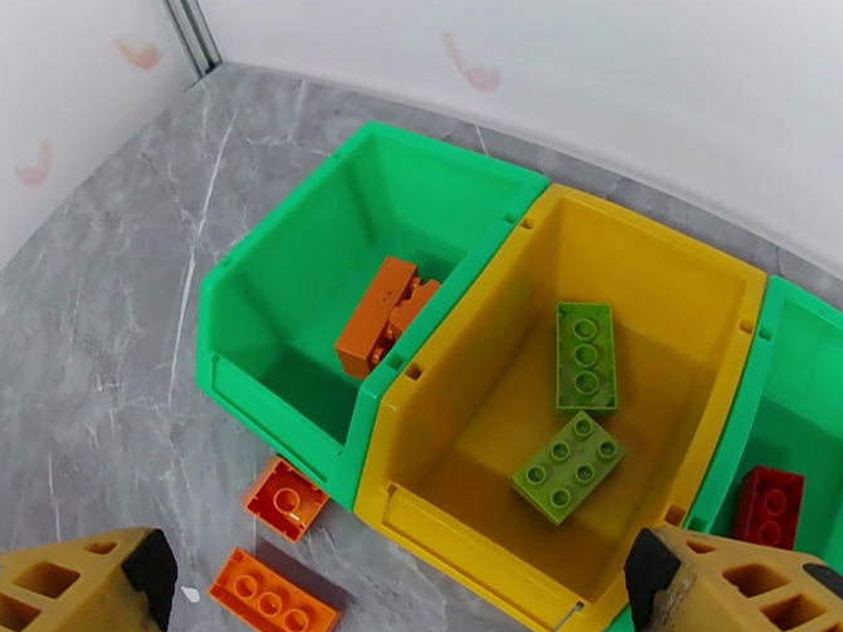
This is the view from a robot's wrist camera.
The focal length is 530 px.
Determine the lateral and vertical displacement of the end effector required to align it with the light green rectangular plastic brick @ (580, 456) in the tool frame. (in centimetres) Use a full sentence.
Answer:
The sideways and vertical offset from the gripper's axis to the light green rectangular plastic brick @ (580, 456) is 8.3 cm right and 8.2 cm down.
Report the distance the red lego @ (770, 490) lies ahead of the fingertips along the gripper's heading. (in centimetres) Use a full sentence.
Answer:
For the fingertips to be even with the red lego @ (770, 490), the arm must advance 7.0 cm.
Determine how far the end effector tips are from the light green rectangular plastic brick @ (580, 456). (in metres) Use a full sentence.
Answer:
The light green rectangular plastic brick @ (580, 456) sits 0.162 m from the gripper's fingertips.
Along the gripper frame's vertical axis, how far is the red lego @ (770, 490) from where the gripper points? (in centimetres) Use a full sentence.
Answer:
The up/down offset of the red lego @ (770, 490) from the tool axis, in the gripper's own frame, is 8.2 cm down.
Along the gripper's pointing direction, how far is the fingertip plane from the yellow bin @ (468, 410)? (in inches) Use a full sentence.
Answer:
Measured along the approach axis, the fingertips are short of the yellow bin @ (468, 410) by 5.9 in.
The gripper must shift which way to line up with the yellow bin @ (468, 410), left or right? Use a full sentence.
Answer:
The side of the gripper that the yellow bin @ (468, 410) is on is the right.
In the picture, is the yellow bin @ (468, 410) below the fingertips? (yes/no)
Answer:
No.
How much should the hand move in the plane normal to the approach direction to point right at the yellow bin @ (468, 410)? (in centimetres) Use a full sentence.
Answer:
The in-plane displacement from the gripper axis to the yellow bin @ (468, 410) amounts to 3.5 cm right and 8.3 cm down.
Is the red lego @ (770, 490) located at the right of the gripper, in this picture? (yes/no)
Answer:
Yes.
